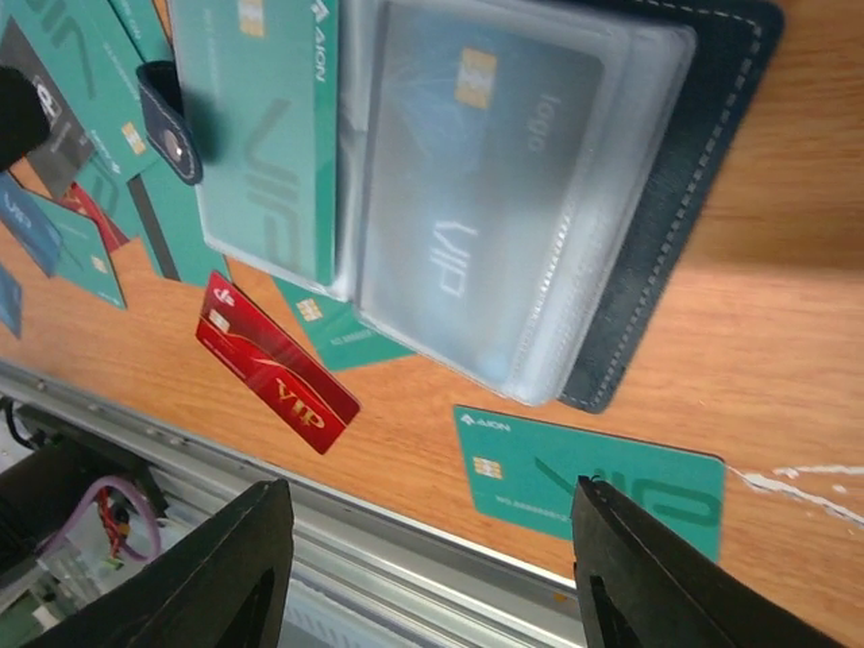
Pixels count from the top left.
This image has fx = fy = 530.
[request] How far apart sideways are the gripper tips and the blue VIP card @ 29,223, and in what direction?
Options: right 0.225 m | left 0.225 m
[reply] left 0.225 m
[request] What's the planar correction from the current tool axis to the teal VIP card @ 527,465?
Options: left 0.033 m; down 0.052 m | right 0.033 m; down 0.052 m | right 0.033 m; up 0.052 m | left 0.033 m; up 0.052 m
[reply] right 0.033 m; down 0.052 m
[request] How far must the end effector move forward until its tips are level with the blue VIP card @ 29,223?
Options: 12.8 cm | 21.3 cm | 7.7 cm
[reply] 21.3 cm
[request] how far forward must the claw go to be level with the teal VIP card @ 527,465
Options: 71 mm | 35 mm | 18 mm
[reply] 71 mm
